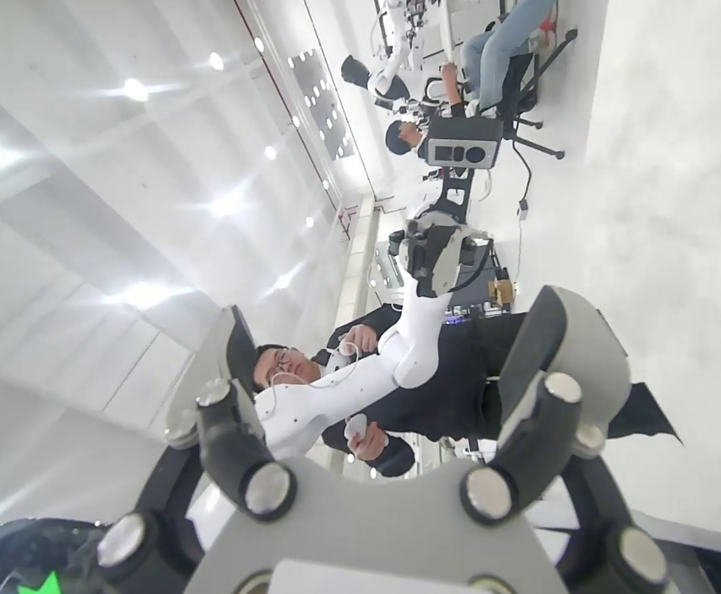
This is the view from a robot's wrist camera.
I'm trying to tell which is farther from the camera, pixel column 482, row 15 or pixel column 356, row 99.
pixel column 356, row 99
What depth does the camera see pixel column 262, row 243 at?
5.34 metres
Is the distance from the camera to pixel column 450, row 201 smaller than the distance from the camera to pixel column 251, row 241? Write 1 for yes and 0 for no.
1
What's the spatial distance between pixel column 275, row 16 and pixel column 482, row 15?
5.13 metres
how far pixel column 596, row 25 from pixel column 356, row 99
5.31 metres
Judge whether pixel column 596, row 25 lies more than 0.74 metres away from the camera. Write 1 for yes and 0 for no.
1
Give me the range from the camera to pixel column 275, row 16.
5.32 metres
